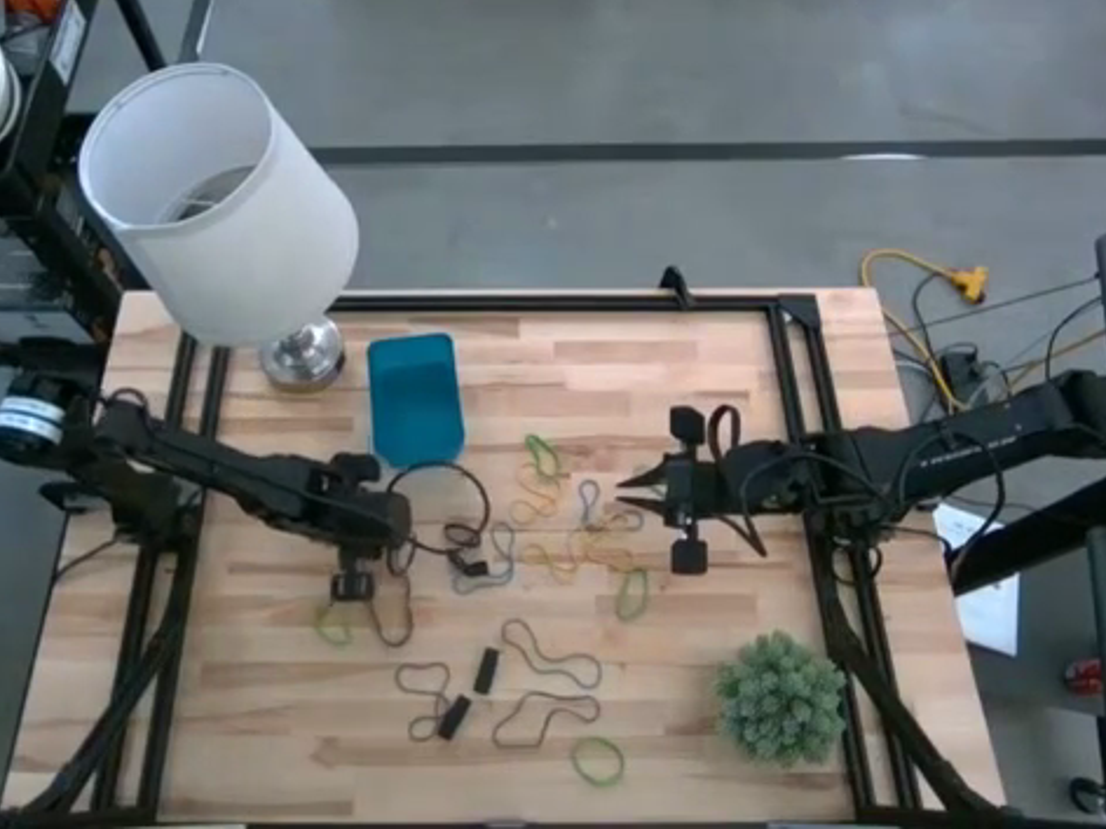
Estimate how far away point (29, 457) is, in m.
0.66
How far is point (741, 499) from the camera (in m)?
0.79
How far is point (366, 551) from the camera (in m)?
0.94
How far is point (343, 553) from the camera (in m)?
0.94
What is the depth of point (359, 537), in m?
0.82
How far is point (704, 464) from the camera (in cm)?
78.5
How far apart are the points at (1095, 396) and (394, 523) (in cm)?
71.9
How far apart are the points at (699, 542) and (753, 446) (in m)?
0.15
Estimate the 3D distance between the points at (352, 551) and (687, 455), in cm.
42.3
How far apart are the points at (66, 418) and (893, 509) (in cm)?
90.1
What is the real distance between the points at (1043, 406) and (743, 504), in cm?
28.7
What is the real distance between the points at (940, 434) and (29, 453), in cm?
85.4
